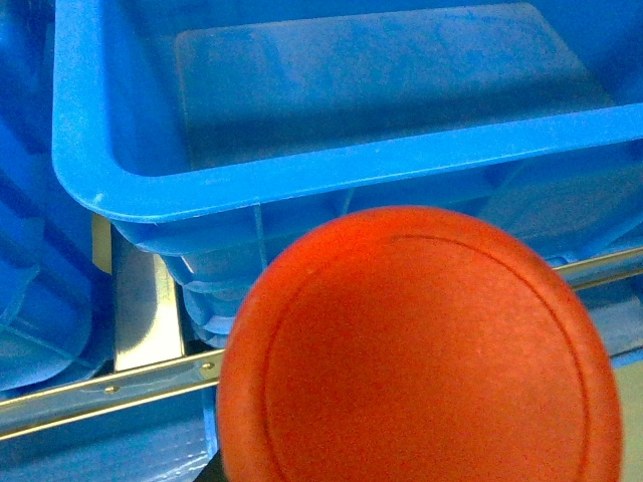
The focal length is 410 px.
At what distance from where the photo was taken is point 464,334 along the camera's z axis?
7.4 cm

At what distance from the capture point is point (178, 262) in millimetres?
157

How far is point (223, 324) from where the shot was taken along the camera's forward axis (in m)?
0.224

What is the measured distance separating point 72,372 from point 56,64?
0.161 meters

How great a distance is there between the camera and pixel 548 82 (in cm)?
40.3

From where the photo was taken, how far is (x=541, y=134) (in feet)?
0.437

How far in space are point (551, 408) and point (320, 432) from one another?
40 millimetres

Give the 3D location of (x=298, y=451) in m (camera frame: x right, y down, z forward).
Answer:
(-0.006, 0.033, 0.067)

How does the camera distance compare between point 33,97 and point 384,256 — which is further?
point 33,97

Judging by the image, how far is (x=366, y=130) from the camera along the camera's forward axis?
0.356 metres

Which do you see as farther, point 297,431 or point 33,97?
point 33,97

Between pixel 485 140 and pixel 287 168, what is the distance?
64 millimetres

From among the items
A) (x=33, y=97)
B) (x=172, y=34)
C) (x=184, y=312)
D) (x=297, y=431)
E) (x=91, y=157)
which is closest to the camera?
(x=297, y=431)

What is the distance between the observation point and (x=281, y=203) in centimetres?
12.8

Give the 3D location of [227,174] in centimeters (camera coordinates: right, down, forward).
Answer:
(-3.0, -2.2, 11.4)

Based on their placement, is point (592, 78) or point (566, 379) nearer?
point (566, 379)

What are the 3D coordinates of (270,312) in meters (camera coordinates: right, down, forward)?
(-0.011, 0.011, 0.072)

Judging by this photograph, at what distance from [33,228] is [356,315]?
0.570 ft

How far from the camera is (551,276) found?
7.7 cm

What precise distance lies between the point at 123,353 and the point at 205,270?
0.334 ft

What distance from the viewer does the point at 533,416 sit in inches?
2.75

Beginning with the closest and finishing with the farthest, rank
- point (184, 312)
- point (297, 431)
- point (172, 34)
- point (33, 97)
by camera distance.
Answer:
point (297, 431) < point (33, 97) < point (184, 312) < point (172, 34)

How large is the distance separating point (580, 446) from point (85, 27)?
0.186 meters
